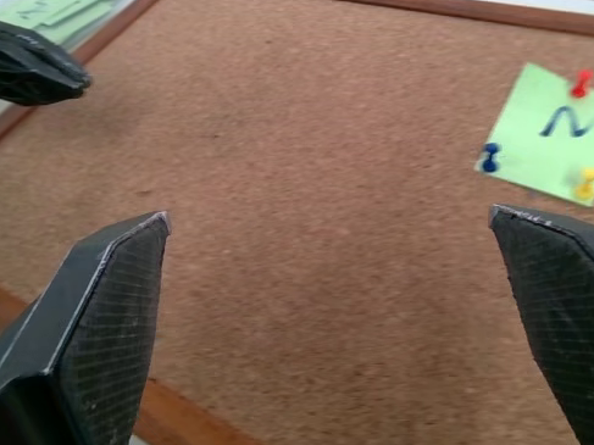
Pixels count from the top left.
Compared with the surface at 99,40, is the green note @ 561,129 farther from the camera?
No
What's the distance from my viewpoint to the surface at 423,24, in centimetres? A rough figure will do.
29
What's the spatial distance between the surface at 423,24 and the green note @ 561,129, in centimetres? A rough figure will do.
11
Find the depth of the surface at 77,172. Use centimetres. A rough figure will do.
26
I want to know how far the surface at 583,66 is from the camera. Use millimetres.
248
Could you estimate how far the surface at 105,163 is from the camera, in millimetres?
259
